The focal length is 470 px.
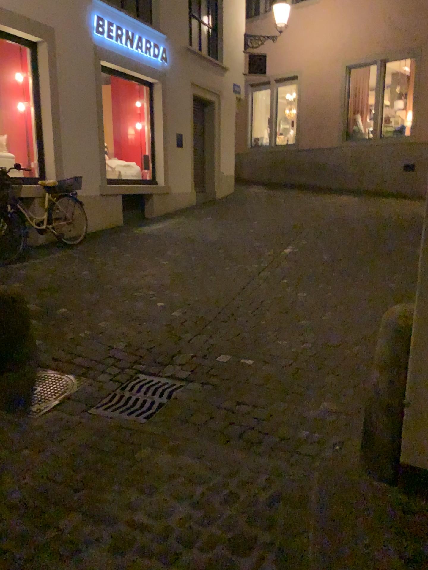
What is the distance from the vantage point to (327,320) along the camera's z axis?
3.69m

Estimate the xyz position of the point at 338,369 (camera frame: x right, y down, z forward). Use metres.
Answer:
(0.77, 0.56, 2.90)

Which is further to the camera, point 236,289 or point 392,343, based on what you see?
point 236,289

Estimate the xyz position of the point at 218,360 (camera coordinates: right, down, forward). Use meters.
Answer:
(0.04, 0.55, 3.18)

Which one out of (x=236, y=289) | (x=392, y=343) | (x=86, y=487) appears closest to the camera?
(x=392, y=343)

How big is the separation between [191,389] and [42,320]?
167 centimetres

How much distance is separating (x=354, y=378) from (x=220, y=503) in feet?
4.09

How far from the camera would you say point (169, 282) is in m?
4.85

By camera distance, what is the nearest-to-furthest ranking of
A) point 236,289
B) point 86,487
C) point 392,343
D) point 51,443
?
point 392,343, point 86,487, point 51,443, point 236,289

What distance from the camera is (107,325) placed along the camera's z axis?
3812mm

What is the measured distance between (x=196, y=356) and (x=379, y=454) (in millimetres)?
1548

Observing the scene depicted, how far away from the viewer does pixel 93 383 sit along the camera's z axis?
297cm

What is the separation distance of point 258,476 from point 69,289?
3.13 meters

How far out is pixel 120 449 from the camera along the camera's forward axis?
2.25 metres

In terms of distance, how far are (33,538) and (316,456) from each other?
1.17m

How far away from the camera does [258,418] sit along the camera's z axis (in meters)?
2.45

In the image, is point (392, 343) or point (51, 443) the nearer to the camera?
point (392, 343)

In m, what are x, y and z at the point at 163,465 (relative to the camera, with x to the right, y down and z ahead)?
(-0.22, 0.83, 2.11)

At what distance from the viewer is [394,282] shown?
14.5ft

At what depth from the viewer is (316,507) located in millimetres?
1762

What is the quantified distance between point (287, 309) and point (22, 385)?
215 cm

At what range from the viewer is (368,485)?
1843 mm

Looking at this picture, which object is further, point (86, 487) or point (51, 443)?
point (51, 443)
